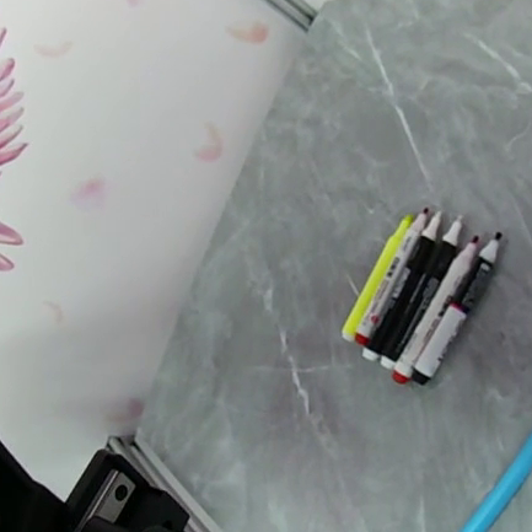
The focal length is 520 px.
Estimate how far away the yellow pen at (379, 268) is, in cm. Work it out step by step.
Physical size ≈ 11.9 cm
Edges: (345, 338), (405, 217)
Size in the image = √((405 − 345)² + (338 − 217)²) = 135 px
Distance = focal length × physical size ÷ size in the image = 520 × 11.9 ÷ 135 = 45.8 cm
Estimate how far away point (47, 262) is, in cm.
62.7
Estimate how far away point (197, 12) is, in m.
0.640
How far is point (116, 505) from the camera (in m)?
0.161
